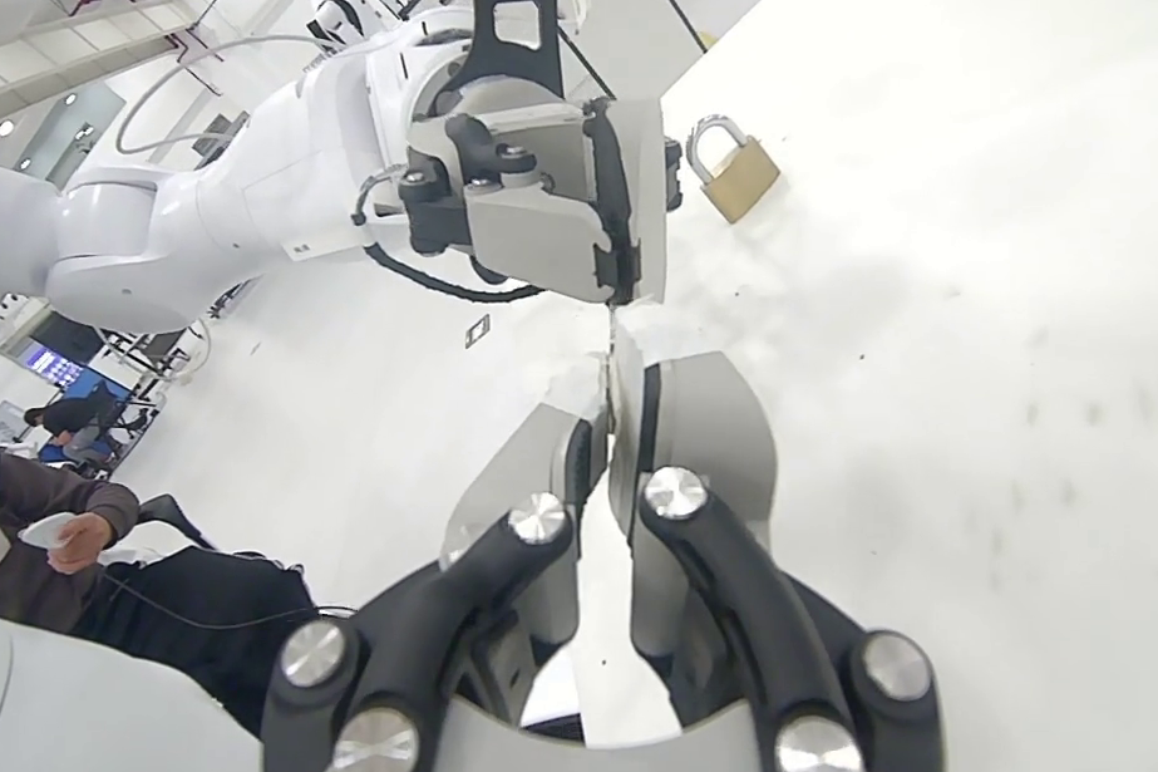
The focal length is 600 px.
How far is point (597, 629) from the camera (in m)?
0.280
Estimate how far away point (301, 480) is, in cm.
287.5
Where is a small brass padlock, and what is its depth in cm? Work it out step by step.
Pixel: (749, 170)
Edge pixels: (703, 184), (755, 140)
Apparent size = sqrt((755 - 703)^2 + (184 - 140)^2) = 68 px
Physical size ≈ 4.1 cm
Distance from the camera = focal length * physical size / apparent size = 600 * 4.1 / 68 = 36.2 cm
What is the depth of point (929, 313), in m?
0.252
